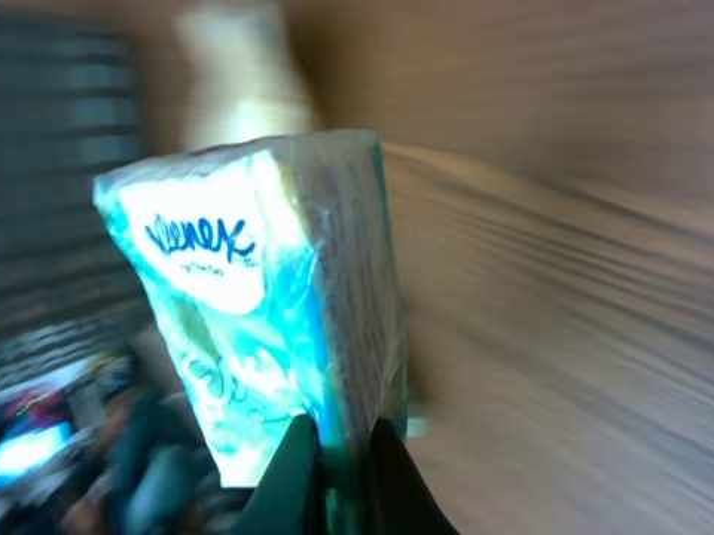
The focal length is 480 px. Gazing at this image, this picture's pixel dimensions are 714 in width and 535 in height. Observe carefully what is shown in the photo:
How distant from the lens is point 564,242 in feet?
0.511

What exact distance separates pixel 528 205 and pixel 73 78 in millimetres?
482

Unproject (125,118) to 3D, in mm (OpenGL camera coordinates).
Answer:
(-233, 150, -482)

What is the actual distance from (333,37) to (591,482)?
207 millimetres

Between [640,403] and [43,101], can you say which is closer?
[640,403]

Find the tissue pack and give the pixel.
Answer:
(258, 283)

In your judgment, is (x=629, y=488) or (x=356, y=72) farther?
(x=356, y=72)

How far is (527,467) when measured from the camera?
0.191 metres

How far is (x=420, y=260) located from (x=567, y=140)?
81 millimetres

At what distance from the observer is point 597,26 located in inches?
5.19

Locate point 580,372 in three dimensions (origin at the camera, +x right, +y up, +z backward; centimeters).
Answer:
(7.6, -3.5, -16.3)

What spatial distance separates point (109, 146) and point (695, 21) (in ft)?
1.702

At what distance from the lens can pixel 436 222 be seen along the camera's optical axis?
0.645 feet

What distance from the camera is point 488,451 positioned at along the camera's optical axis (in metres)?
0.206

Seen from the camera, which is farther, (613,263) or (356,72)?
(356,72)

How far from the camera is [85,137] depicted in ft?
1.588

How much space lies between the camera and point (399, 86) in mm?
193

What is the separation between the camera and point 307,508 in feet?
0.197
